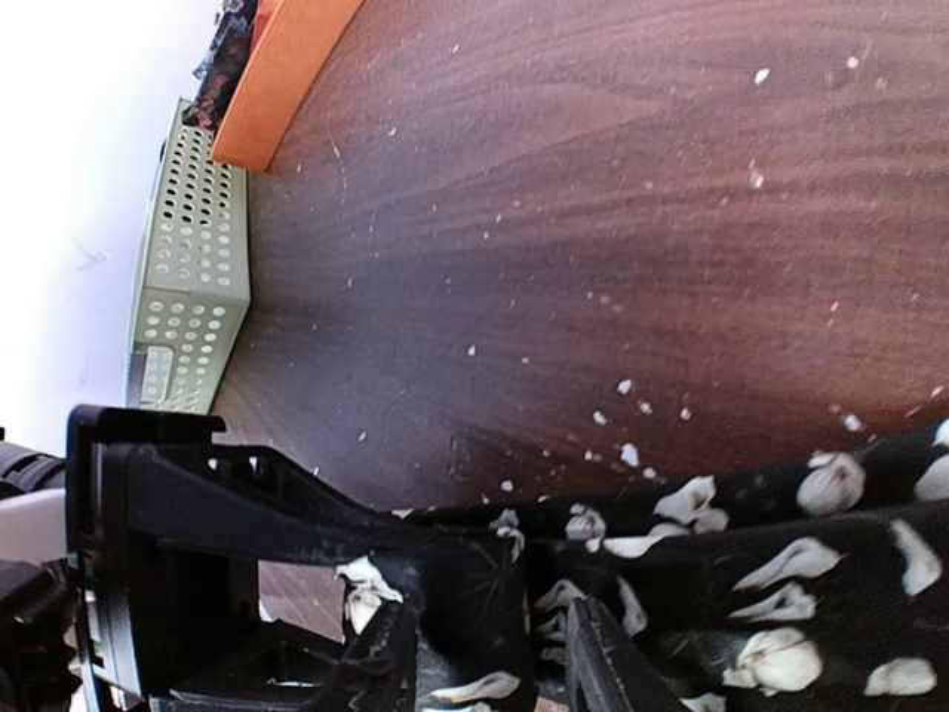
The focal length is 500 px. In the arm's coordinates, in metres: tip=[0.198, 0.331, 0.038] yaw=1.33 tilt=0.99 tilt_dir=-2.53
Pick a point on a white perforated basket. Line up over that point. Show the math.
White perforated basket: pixel (193, 285)
Going straight down, the gripper lands at: (500, 620)
Gap right in the picture ~ -0.270 m
Gap up in the picture ~ 0.139 m
Picture right, in the arm's axes = (cos(yaw), sin(yaw)) = (cos(1.33), sin(1.33)) = (0.238, 0.971)
Picture up, in the arm's axes = (-sin(yaw), cos(yaw)) = (-0.971, 0.238)
Move = gap right * picture right + gap up * picture up = -0.270 * (0.238, 0.971) + 0.139 * (-0.971, 0.238) = (-0.199, -0.229) m
Goal = tip + move = (0.198, 0.331) + (-0.199, -0.229) = (-0.001, 0.102) m
Distance to move = sqrt((-0.199)**2 + (-0.229)**2) = 0.303 m
Lined up to begin with (within 0.02 m)? 0.303 >= 0.02, so no
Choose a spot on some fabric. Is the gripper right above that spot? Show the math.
Fabric: pixel (782, 586)
Going straight down, the gripper lands at: (500, 620)
Gap right in the picture ~ 0.052 m
Gap up in the picture ~ 0.010 m
Picture right, in the arm's axes = (cos(yaw), sin(yaw)) = (cos(1.33), sin(1.33)) = (0.238, 0.971)
Picture up, in the arm's axes = (-sin(yaw), cos(yaw)) = (-0.971, 0.238)
Move = gap right * picture right + gap up * picture up = 0.052 * (0.238, 0.971) + 0.010 * (-0.971, 0.238) = (0.003, 0.053) m
Goal = tip + move = (0.198, 0.331) + (0.003, 0.053) = (0.201, 0.384) m
Distance to move = sqrt(0.003**2 + 0.053**2) = 0.053 m
Lined up (within 0.02 m)? 0.053 >= 0.02, so no
